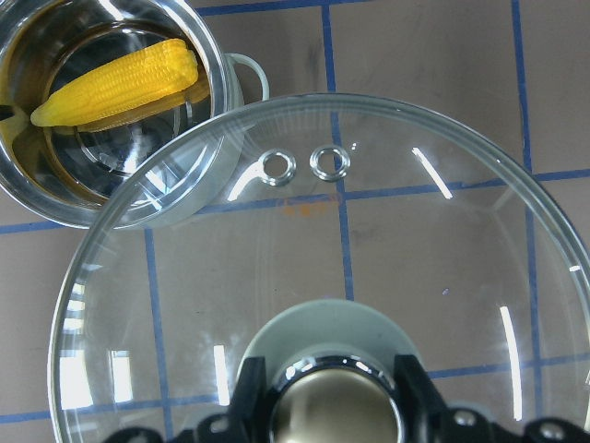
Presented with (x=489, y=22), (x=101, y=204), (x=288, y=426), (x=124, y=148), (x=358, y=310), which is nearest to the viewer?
(x=288, y=426)

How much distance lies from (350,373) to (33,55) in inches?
17.92

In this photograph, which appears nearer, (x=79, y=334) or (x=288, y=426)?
(x=288, y=426)

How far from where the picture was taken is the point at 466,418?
0.356 feet

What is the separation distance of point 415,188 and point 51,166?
38.7 centimetres

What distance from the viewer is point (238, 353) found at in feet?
0.845

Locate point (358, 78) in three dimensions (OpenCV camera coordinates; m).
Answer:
(0.070, -0.170, 0.519)

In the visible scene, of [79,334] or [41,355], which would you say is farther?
[41,355]

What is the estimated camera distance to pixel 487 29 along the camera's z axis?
51.9cm

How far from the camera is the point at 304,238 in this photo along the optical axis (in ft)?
1.641

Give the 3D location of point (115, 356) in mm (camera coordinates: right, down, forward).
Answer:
(-89, 66, 204)

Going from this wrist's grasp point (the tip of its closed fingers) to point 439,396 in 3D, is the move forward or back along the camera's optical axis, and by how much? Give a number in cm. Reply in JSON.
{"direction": "back", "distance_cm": 3.6}

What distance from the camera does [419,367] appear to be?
0.142 meters

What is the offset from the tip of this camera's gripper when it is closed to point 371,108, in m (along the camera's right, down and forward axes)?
(0.021, -0.109, 0.031)

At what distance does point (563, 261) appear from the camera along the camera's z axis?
19.0 cm

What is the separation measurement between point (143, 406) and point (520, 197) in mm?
213

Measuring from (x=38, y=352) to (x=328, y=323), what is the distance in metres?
0.522

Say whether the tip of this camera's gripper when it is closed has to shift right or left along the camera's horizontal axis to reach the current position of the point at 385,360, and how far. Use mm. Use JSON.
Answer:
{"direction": "right", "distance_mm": 18}

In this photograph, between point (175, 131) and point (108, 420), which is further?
point (175, 131)

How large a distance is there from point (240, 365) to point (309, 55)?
0.387 meters

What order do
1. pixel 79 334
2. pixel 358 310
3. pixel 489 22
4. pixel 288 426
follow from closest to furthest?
pixel 288 426
pixel 358 310
pixel 79 334
pixel 489 22

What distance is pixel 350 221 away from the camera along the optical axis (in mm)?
513

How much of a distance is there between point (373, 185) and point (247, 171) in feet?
1.010

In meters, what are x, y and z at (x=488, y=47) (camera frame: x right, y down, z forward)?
(0.230, -0.210, 0.521)

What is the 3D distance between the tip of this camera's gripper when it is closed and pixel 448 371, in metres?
0.435

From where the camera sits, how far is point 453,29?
1.701ft

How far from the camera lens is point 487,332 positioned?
20.84 inches
